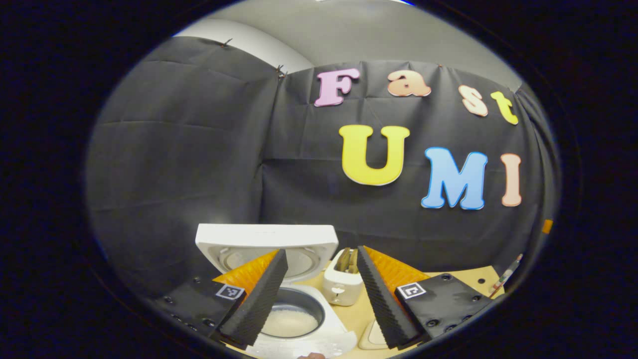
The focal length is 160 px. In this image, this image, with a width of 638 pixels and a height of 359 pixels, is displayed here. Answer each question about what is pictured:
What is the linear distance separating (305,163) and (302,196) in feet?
0.691

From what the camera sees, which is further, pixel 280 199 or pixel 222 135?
pixel 280 199

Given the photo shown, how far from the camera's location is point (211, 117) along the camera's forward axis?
2.144ft

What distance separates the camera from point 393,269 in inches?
3.74

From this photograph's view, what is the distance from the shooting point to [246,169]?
0.905 m

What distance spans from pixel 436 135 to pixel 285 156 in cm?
86.7

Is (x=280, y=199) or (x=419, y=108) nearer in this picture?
(x=419, y=108)

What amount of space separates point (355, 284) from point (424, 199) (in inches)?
21.11

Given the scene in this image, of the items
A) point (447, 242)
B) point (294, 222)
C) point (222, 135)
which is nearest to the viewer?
point (447, 242)

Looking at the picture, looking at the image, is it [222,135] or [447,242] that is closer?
[447,242]

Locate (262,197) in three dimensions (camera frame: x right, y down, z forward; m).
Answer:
(-0.391, 0.121, 1.030)

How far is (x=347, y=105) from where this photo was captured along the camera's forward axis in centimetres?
80.7

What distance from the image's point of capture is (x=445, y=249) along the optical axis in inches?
21.98

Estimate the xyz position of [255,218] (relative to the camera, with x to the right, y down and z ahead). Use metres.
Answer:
(-0.429, 0.273, 0.974)

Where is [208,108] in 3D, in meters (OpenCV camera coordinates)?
(-0.608, -0.454, 0.620)

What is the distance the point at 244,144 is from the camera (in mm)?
870

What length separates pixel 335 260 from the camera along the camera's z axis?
523 mm

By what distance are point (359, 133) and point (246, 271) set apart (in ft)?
2.656

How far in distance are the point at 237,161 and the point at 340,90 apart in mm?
794

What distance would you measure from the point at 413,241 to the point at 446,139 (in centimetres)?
60.2

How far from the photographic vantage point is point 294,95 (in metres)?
0.953

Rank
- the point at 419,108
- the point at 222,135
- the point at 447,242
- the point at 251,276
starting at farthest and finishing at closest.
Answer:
the point at 222,135
the point at 419,108
the point at 447,242
the point at 251,276

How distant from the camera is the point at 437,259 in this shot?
22.62 inches
